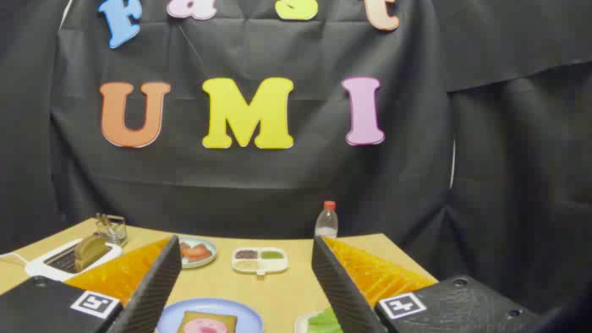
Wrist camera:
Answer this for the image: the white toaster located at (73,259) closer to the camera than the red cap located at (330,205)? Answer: Yes
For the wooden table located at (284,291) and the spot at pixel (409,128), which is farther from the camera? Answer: The spot at pixel (409,128)
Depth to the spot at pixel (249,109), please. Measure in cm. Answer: 100.7 cm
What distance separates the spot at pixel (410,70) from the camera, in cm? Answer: 104.6 cm
